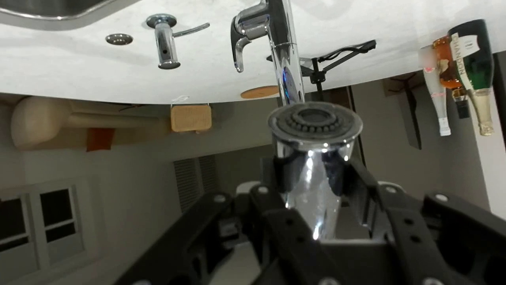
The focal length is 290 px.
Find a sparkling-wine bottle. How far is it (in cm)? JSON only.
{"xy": [471, 52], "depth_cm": 82.1}
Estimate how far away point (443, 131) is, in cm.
100.9
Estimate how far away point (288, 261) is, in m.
0.080
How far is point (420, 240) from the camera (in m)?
0.088
